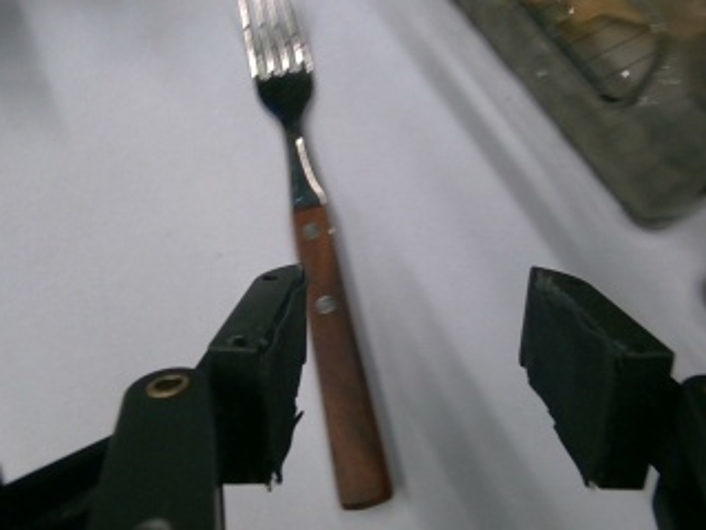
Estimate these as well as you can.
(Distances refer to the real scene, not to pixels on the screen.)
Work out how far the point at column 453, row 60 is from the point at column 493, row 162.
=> Somewhere around 1.9 in.
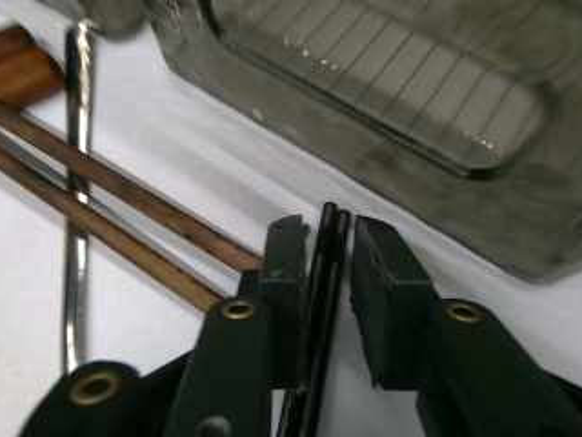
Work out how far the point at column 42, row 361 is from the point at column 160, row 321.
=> Somewhere around 1.3 in.
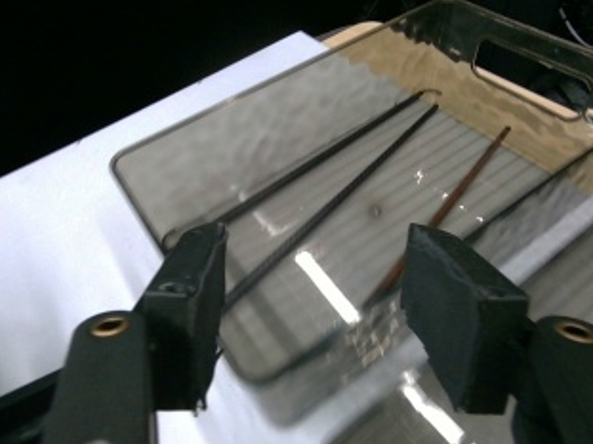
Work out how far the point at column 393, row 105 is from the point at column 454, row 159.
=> Somewhere around 2.9 in.
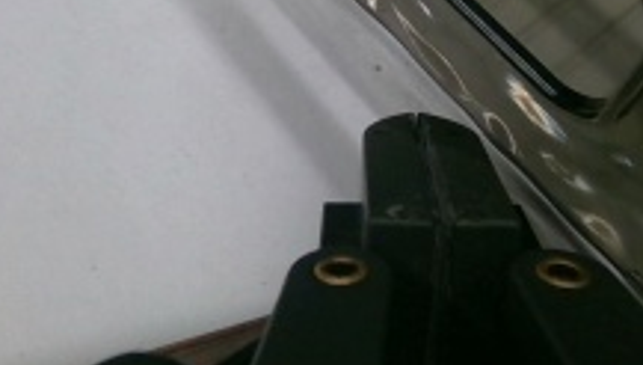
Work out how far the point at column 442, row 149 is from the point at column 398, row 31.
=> Somewhere around 1.5 in.
